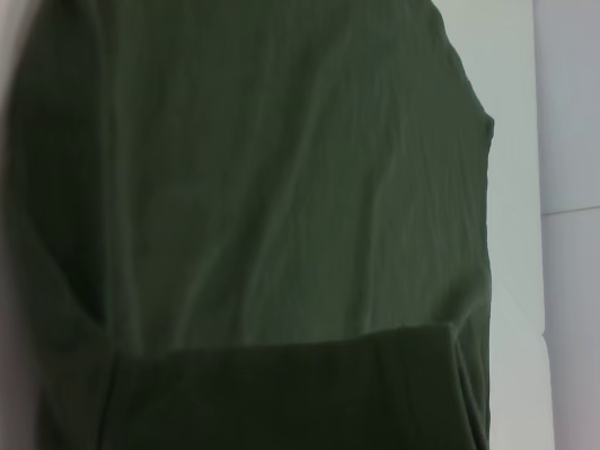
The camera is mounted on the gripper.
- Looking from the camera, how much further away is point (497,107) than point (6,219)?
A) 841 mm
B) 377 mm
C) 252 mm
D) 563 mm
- D
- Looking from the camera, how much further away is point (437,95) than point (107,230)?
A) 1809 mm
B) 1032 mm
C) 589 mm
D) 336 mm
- D
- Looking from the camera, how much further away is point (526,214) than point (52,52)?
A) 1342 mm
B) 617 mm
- B
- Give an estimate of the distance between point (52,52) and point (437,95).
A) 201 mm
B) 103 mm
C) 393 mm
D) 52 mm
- C
